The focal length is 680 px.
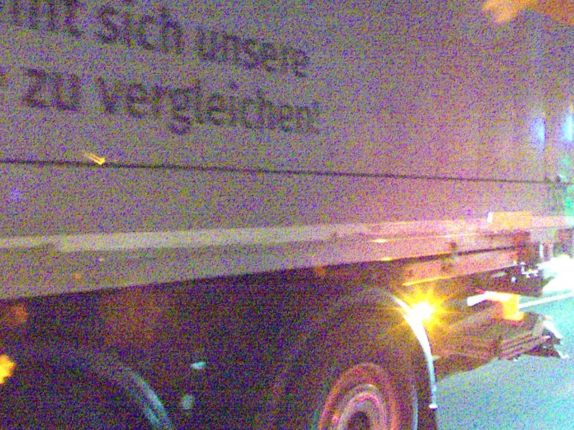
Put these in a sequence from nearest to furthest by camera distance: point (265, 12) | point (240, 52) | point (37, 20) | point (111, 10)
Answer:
1. point (37, 20)
2. point (111, 10)
3. point (240, 52)
4. point (265, 12)

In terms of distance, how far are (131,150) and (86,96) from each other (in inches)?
7.2

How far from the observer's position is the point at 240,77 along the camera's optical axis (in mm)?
2257

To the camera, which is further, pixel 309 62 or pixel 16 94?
pixel 309 62

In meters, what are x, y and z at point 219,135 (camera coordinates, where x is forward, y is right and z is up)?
(2.17, -0.22, 0.25)

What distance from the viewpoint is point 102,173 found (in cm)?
174

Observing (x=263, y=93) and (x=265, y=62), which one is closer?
(x=263, y=93)

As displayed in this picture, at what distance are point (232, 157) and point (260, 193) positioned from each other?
194mm

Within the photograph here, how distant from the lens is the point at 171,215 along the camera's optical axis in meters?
1.90

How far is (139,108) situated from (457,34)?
1964 millimetres

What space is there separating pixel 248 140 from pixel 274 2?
492 millimetres

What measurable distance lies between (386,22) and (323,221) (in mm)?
952

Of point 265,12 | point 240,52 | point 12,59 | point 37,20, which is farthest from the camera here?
point 265,12

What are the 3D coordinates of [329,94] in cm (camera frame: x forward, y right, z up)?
(249, 14, 42)

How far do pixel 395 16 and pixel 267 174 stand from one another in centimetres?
104

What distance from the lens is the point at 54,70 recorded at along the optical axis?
1.76 m

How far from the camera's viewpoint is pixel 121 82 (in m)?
1.86

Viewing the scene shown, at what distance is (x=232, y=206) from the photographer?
2.25 metres

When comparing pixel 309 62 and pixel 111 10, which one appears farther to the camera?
pixel 309 62

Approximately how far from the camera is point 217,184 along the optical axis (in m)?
2.21

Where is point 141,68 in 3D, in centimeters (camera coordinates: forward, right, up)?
(185, -41, 40)

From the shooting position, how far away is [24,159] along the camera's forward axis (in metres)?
1.57

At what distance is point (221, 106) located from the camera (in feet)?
7.46
